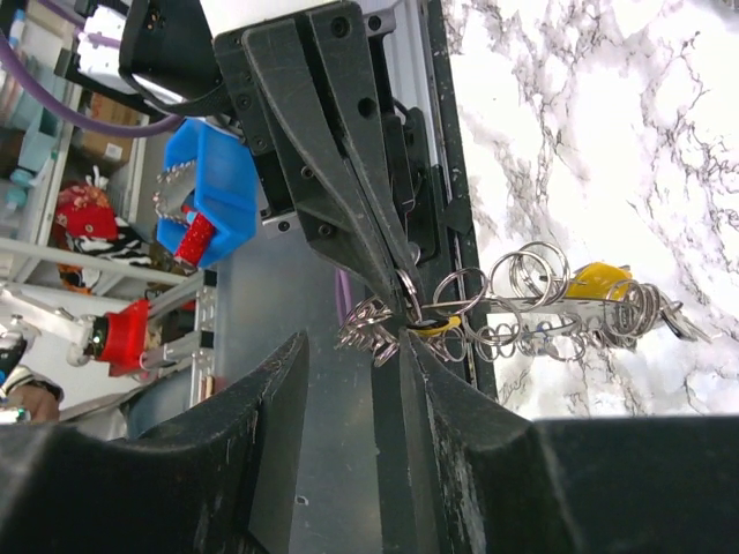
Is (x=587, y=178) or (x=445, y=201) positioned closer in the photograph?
(x=587, y=178)

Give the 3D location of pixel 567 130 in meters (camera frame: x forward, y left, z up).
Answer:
(0.415, -0.180, 0.137)

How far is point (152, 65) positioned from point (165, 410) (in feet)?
2.810

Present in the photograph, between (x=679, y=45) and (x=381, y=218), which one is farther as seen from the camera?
(x=679, y=45)

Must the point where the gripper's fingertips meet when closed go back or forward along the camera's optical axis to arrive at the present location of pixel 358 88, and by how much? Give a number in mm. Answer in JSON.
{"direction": "forward", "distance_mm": 32}

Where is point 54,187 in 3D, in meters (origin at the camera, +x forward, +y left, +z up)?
(1.825, 1.294, 0.375)

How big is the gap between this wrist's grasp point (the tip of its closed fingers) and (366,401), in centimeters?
38.9

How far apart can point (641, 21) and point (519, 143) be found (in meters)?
0.138

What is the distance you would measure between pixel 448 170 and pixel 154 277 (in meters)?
1.796

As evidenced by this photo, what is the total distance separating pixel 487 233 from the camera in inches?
17.86

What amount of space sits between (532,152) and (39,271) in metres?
2.084

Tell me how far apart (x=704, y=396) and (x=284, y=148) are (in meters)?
0.317

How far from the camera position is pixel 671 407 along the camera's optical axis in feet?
1.039

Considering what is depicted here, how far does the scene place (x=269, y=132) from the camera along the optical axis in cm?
20.1

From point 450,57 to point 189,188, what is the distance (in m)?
0.509

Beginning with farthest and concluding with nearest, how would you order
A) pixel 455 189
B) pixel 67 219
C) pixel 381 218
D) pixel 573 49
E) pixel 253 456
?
pixel 67 219 → pixel 455 189 → pixel 573 49 → pixel 381 218 → pixel 253 456

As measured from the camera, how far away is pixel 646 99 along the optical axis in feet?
1.218

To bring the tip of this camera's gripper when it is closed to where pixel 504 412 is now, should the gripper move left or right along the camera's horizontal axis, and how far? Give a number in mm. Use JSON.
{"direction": "right", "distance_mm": 29}

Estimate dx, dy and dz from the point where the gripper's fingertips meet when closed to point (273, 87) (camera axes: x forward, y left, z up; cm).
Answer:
(2.7, 3.3, 9.5)

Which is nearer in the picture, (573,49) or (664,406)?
(664,406)

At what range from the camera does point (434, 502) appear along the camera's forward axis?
0.242ft

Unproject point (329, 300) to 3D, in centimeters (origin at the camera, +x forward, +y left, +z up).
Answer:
(60.1, 5.7, -2.8)

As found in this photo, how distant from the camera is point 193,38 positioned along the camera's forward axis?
9.23 inches

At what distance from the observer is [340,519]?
0.511 m

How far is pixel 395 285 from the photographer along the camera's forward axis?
0.167 metres

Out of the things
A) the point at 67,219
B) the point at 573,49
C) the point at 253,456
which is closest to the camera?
the point at 253,456

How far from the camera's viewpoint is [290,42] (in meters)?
0.175
